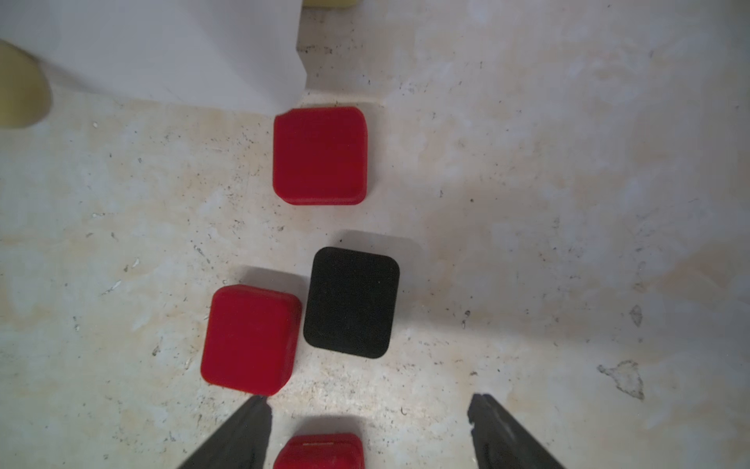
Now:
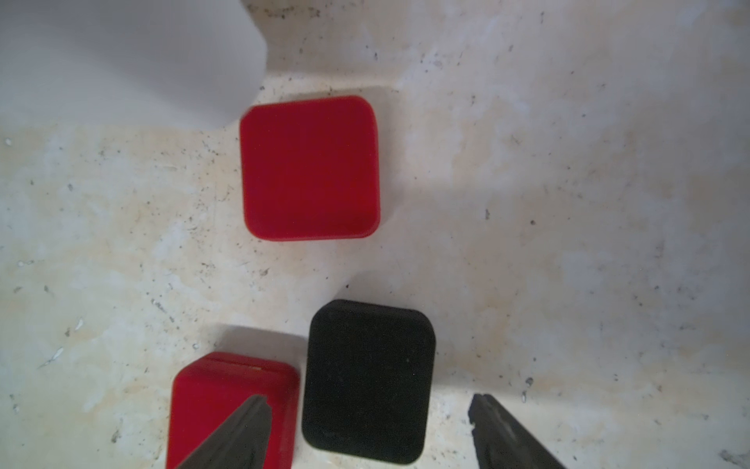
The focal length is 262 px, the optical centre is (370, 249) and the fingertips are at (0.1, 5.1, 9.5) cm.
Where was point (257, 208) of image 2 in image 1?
[282, 178]
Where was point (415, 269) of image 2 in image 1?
[390, 230]
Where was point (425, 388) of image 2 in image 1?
[390, 300]
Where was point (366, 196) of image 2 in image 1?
[357, 172]
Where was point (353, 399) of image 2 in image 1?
[341, 309]
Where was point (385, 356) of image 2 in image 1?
[364, 280]
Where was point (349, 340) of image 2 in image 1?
[340, 269]
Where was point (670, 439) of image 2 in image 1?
[564, 356]
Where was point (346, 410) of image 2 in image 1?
[335, 317]
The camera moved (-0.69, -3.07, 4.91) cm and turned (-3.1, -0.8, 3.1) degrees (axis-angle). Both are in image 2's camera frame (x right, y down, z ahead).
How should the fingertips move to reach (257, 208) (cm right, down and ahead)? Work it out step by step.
Match in image 1: (282, 178)
Lens distortion: small, but non-square pixels can throw off triangulation
Depth ≈ 11.1 cm
Right of the camera = (x − centre x) × depth ÷ focal length = (257 − 370) × 11.1 ÷ 262 = -4.8 cm
Down from the camera = (y − centre y) × depth ÷ focal length = (208 − 249) × 11.1 ÷ 262 = -1.7 cm
Offset = (right, down, depth) − fingertips = (-4.8, -1.7, 11.1) − (0.1, 5.1, 9.5) = (-4.9, -6.8, 1.6) cm
Between the fingers? no
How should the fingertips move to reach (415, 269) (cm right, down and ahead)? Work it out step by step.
Match in image 1: (390, 230)
Lens distortion: small
With the camera's turn undone = (390, 230) rotated by (3.1, 0.8, -3.1) degrees = (392, 214)
Parallax in y = 214 − 269 = -55 px
Pixels from centre = 214 − 249 = -35 px
Depth = (focal length × move down − pixels from centre × move ahead) ÷ parallax = (262 × (-3.07) − (-35) × 4.91) ÷ (-55) = (-804.34 − (-171.85)) ÷ (-55) = -632.49 ÷ (-55) = 11.5 cm
Right of the camera = (x − centre x) × depth ÷ focal length = (415 − 370) × 11.5 ÷ 262 = 2.0 cm
Down from the camera = (y − centre y) × depth ÷ focal length = (269 − 249) × 11.5 ÷ 262 = 0.9 cm
Offset = (right, down, depth) − fingertips = (2.0, 0.9, 11.5) − (0.1, 5.1, 9.5) = (1.9, -4.2, 2.0) cm
Between the fingers? no
